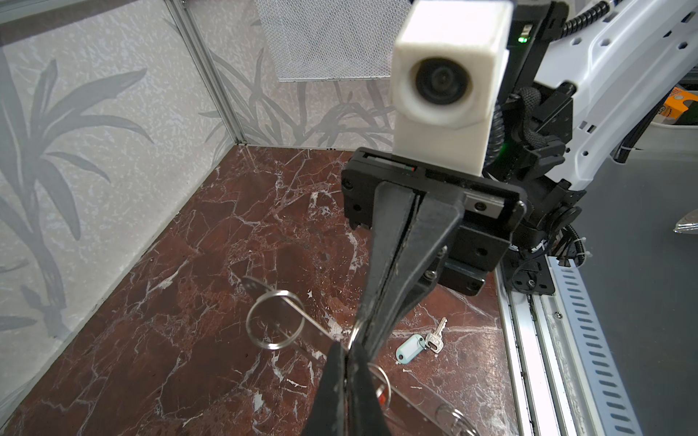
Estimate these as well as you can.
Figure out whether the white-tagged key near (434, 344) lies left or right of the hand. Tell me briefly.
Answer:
My answer: right.
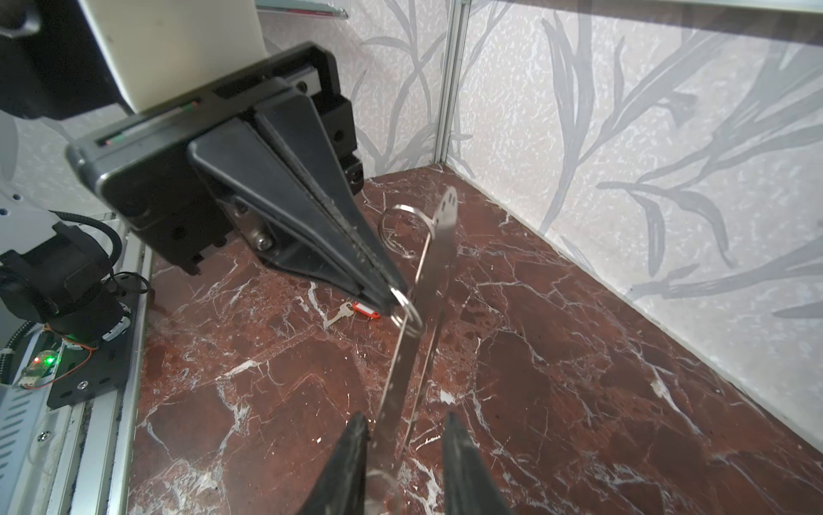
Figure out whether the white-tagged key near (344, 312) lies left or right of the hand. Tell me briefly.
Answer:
My answer: left.
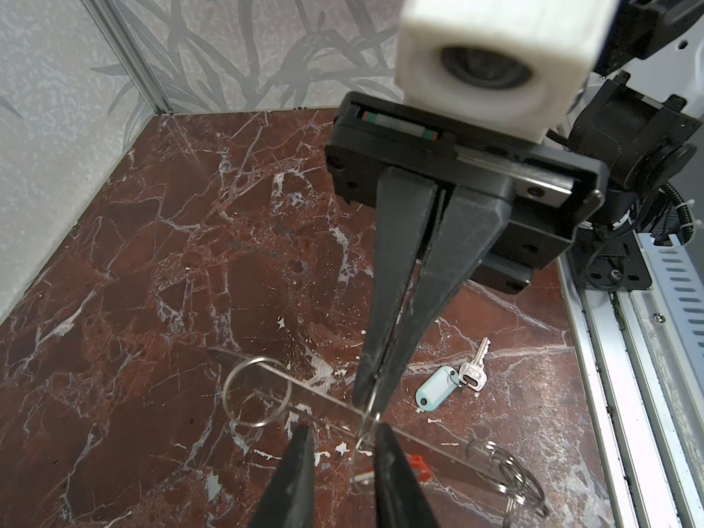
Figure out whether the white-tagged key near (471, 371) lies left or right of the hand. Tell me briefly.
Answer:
My answer: right.
